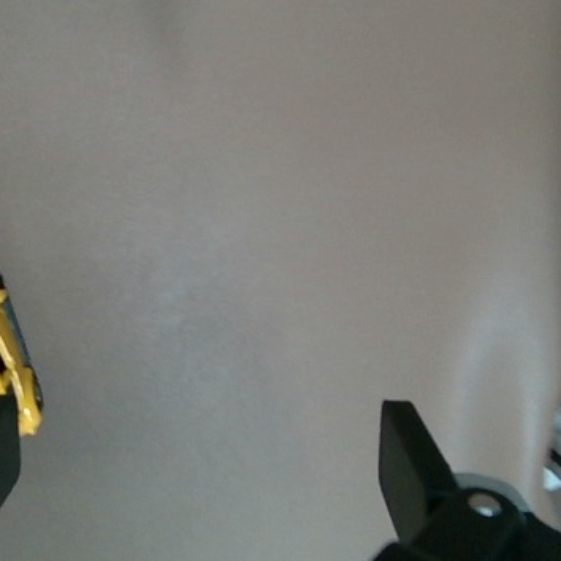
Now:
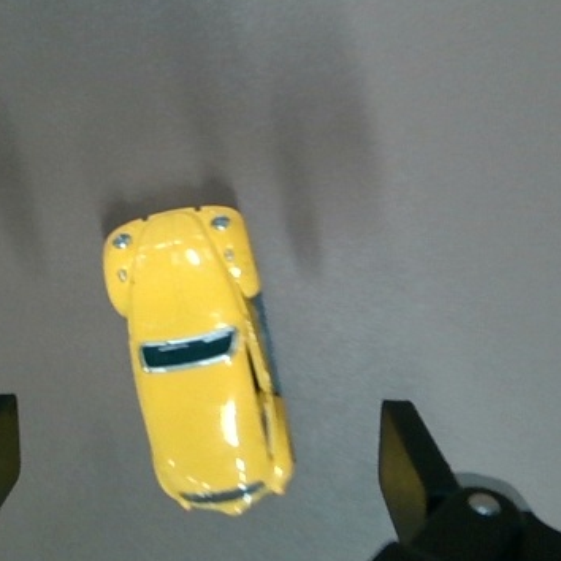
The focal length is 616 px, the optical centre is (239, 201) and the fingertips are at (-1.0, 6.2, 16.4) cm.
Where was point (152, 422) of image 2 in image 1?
out of view
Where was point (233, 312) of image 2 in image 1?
out of view
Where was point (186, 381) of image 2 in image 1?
out of view
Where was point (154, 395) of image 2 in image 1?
out of view
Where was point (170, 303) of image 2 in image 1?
out of view
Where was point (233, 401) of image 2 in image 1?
out of view
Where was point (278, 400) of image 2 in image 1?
[26, 371]
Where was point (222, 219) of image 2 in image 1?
out of view
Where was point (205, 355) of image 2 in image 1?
out of view
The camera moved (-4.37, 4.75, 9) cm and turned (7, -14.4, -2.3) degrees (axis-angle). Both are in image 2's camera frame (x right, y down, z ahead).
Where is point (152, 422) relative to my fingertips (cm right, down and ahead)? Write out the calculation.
In image 1: out of view, so can't triangulate
Depth ≈ 18.7 cm
Right of the camera = (x - centre x) * depth / focal length = (152 - 239) * 18.7 / 616 = -2.6 cm
Down from the camera = (y - centre y) * depth / focal length = (422 - 201) * 18.7 / 616 = 6.7 cm
From the fingertips = (right, down, depth) - fingertips = (-2.6, 6.7, 18.7) - (-1.0, 6.2, 16.4) = (-1.6, 0.5, 2.3) cm
Would closing now pinch that exact spot? no
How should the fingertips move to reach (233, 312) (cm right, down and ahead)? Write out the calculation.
In image 1: out of view, so can't triangulate
Depth ≈ 18.5 cm
Right of the camera = (x - centre x) * depth / focal length = (233 - 239) * 18.5 / 616 = -0.2 cm
Down from the camera = (y - centre y) * depth / focal length = (312 - 201) * 18.5 / 616 = 3.3 cm
From the fingertips = (right, down, depth) - fingertips = (-0.2, 3.3, 18.5) - (-1.0, 6.2, 16.4) = (0.8, -2.9, 2.1) cm
Would closing now pinch that exact spot? no
